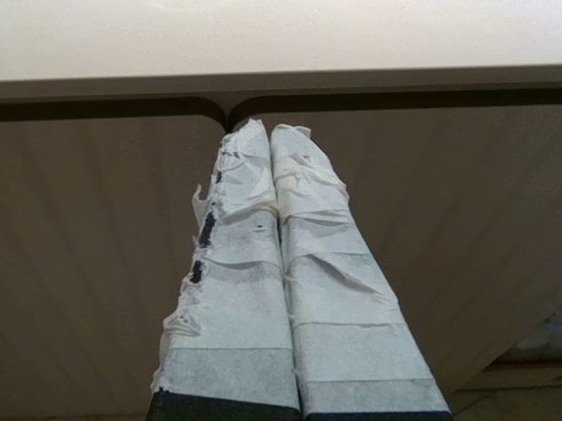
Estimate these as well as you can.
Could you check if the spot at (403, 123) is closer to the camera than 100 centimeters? Yep
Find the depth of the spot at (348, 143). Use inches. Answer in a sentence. The depth of the spot at (348, 143) is 16.8 inches.
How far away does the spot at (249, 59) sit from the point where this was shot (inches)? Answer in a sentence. The depth of the spot at (249, 59) is 14.2 inches.
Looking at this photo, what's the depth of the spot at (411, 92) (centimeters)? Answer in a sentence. In this image, the depth of the spot at (411, 92) is roughly 40.2 centimeters.
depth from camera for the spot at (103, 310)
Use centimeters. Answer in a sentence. The range from the camera to the spot at (103, 310) is 64.8 centimeters.
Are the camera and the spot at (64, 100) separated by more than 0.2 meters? Yep
